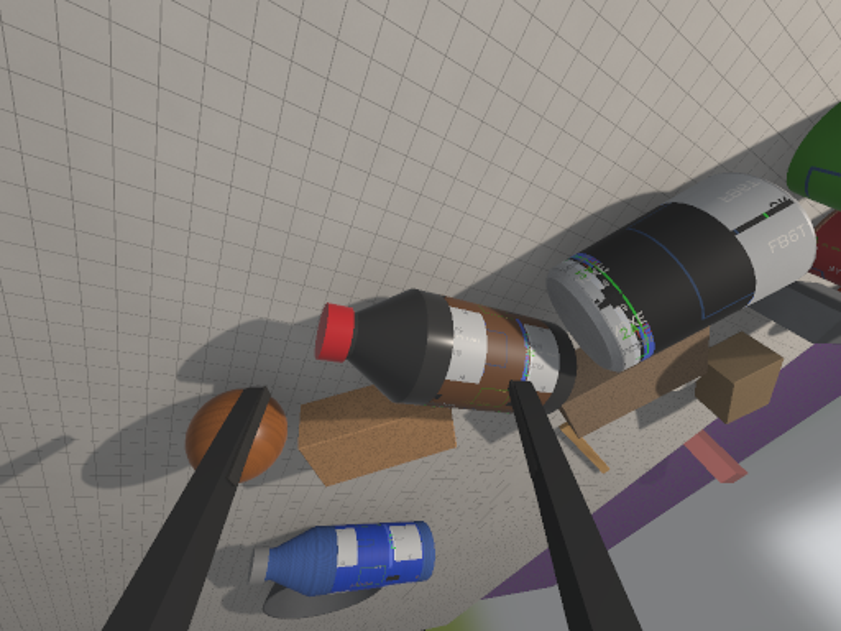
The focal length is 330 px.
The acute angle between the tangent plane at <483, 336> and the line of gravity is 31 deg.
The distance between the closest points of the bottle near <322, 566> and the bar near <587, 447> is 0.19m.
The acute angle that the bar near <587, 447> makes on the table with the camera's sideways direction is 53 deg.
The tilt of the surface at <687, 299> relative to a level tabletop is 25 deg.
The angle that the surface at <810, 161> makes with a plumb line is 6 deg.
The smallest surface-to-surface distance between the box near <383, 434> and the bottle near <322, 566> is 0.13m.
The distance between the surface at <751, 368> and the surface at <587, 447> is 0.18m.
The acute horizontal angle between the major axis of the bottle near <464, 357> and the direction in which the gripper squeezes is 24 deg.
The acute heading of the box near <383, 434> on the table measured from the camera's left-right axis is 9 deg.
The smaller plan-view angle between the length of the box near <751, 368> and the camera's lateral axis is 60 deg.
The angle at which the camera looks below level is 51 deg.
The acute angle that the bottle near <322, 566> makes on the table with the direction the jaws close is 26 deg.
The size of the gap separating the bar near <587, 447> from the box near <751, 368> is 0.13m.
